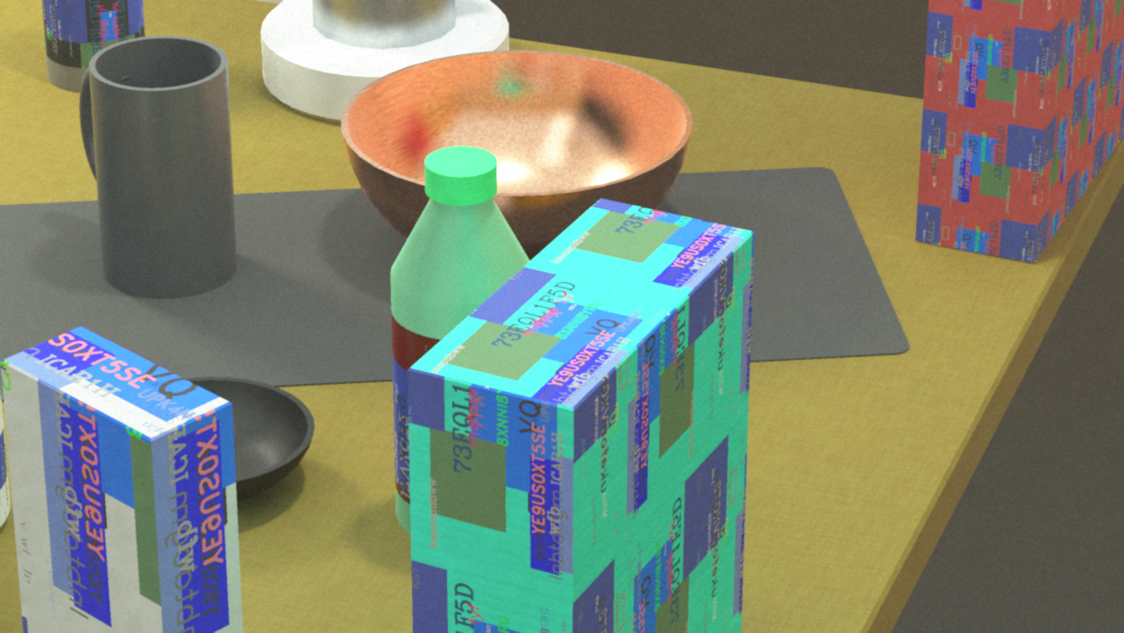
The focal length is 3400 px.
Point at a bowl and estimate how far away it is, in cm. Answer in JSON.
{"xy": [527, 132], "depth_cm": 176.5}
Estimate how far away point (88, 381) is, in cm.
121.6
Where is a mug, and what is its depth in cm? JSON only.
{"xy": [161, 165], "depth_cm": 162.7}
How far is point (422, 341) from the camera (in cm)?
141.7
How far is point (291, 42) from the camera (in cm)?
185.5
